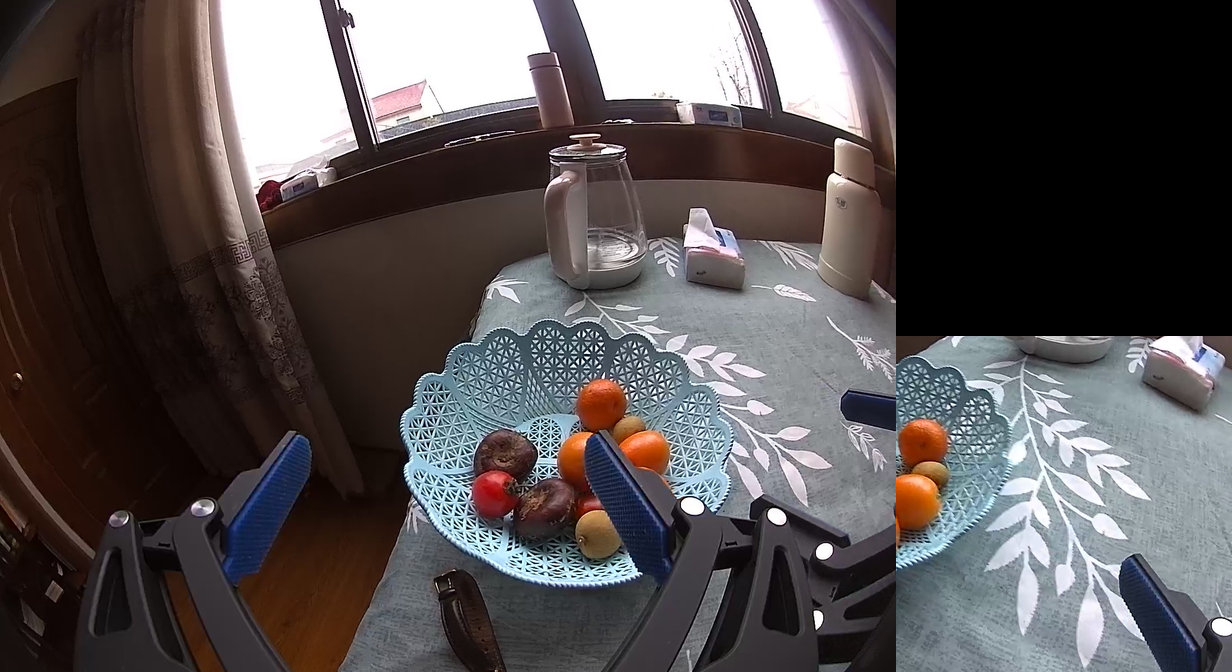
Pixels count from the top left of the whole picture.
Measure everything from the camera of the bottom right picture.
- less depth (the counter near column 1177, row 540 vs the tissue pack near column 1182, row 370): The counter.
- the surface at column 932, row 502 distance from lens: 0.20 meters.
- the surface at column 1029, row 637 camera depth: 0.18 meters.
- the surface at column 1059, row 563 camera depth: 0.22 meters.
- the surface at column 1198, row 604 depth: 0.22 meters.
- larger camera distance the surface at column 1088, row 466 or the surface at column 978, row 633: The surface at column 1088, row 466.
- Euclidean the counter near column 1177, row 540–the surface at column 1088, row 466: 0.10 meters.
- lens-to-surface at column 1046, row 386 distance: 0.35 meters.
